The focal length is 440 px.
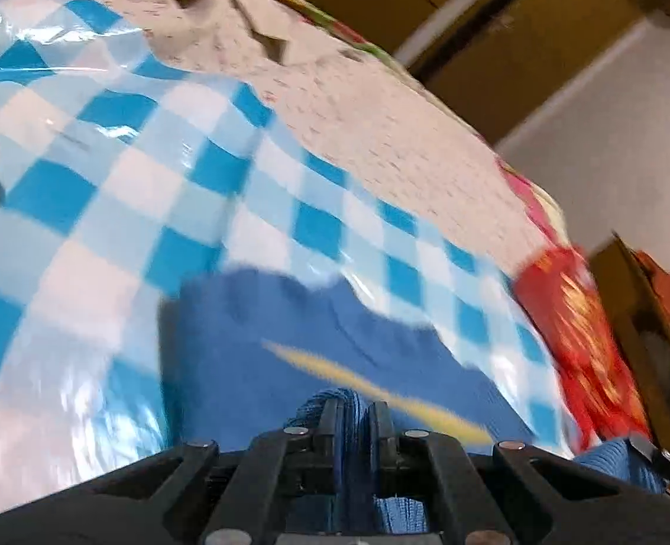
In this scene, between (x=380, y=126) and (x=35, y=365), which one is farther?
(x=380, y=126)

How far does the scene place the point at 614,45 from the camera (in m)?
2.259

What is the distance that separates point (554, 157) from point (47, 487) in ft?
9.684

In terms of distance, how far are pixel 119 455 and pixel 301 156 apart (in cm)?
35.9

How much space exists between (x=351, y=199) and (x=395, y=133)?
0.331 meters

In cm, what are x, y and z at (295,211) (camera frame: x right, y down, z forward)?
(-3.6, -5.6, 40.4)

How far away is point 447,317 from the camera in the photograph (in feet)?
1.551

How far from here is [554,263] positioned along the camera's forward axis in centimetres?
71.7

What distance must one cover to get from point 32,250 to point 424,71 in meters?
2.741

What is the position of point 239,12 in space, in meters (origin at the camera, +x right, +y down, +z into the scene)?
(-0.146, -0.390, 0.566)

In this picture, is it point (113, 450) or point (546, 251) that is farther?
point (546, 251)

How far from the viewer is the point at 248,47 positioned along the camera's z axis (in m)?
0.584

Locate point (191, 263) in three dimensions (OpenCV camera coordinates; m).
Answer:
(-0.098, -0.007, 0.292)

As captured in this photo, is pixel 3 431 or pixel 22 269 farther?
pixel 22 269

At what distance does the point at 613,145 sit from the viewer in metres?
2.127

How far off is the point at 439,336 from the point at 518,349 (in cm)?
13.7

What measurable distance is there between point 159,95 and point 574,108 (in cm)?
297.1

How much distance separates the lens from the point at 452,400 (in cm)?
38.5

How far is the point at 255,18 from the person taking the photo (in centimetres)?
59.9

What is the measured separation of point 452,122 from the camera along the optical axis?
3.580ft

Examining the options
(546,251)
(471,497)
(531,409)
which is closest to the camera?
(471,497)

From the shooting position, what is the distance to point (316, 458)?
0.102 metres

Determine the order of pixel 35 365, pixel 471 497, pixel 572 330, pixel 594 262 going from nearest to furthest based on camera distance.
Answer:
pixel 471 497 → pixel 35 365 → pixel 572 330 → pixel 594 262
